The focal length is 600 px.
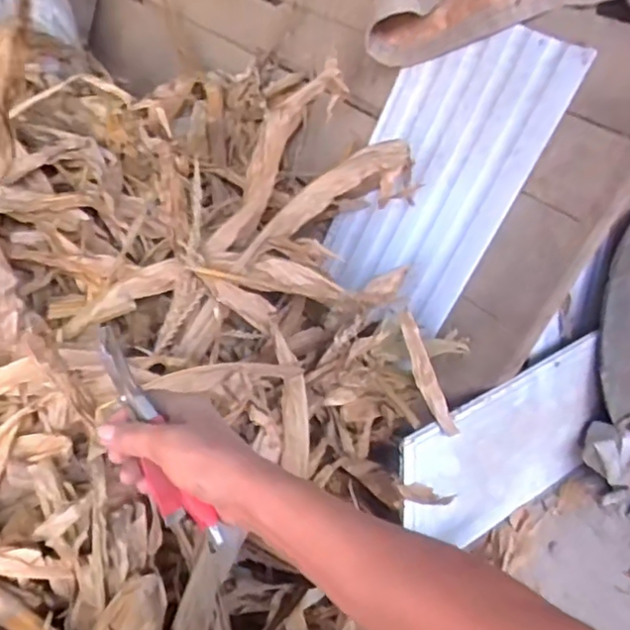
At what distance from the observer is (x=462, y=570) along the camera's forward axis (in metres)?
0.373

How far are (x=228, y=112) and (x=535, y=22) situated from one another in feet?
1.991

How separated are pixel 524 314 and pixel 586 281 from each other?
280 mm

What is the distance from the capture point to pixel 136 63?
5.699 feet

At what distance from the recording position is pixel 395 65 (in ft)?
3.382

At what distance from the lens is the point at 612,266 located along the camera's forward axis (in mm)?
1048

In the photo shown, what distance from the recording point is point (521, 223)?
2.914 ft

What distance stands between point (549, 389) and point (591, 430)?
148mm

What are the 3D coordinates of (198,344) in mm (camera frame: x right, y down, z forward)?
(-162, 41, 834)

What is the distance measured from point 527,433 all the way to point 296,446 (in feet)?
1.439

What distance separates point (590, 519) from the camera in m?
1.103

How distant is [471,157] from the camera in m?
0.939

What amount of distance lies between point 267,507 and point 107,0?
1.881m

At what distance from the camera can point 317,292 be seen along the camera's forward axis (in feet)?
2.773

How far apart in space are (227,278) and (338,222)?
1.254 feet

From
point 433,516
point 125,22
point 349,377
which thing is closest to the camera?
point 349,377

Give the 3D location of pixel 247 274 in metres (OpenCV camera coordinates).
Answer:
(-0.093, -0.055, 0.826)

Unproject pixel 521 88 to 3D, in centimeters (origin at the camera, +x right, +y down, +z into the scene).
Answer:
(30.0, -32.9, 87.2)

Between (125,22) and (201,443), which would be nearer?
(201,443)

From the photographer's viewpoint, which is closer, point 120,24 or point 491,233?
point 491,233

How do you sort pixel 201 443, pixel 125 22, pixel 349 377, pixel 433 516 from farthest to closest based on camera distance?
pixel 125 22 → pixel 433 516 → pixel 349 377 → pixel 201 443

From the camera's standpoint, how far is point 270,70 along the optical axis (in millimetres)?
1267
